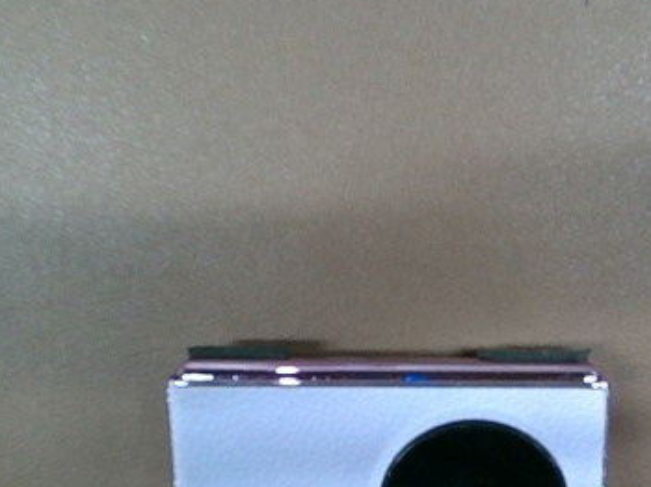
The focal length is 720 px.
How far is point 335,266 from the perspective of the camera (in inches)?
5.16

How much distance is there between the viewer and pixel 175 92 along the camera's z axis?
0.13 m

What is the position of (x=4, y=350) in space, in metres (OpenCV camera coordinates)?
(-0.059, 0.020, 0.141)

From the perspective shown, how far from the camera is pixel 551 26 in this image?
0.12 metres

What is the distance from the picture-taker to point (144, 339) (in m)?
0.14

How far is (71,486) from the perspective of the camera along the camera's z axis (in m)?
0.14

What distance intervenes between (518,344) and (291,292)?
0.04 m

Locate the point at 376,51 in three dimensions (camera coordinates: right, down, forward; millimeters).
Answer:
(9, -32, 126)

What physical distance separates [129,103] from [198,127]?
12mm

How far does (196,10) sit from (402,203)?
4.7 cm

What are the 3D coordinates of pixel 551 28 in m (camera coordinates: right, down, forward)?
(0.038, -0.036, 0.122)

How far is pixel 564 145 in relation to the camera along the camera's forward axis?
0.12 metres

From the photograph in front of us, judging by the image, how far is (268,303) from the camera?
0.438ft

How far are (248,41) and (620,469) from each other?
0.10m

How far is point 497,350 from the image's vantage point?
0.13 meters

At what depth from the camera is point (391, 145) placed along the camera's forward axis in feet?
0.42

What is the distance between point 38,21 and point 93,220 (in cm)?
3.4

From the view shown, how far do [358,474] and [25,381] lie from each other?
6.5 centimetres
